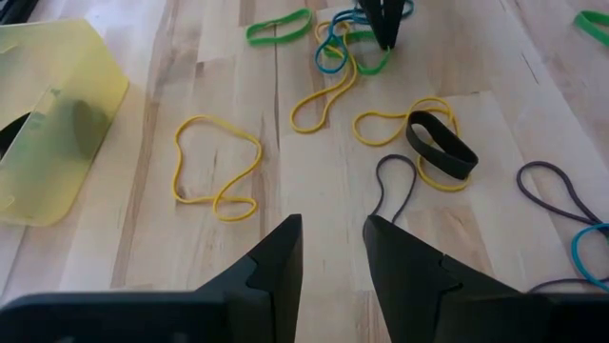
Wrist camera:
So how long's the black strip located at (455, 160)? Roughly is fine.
6 cm

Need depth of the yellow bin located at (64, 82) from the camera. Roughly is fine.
25 cm

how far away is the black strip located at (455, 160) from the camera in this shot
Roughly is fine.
20 cm

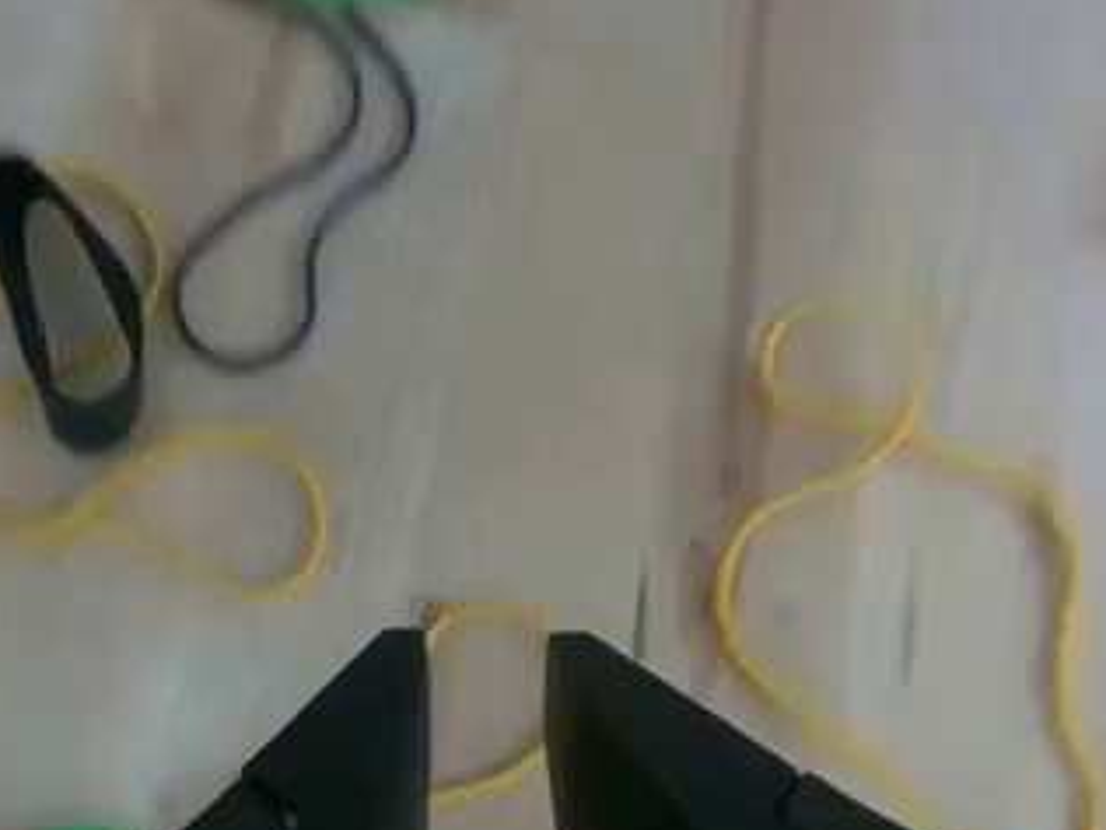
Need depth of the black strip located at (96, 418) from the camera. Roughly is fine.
20 cm

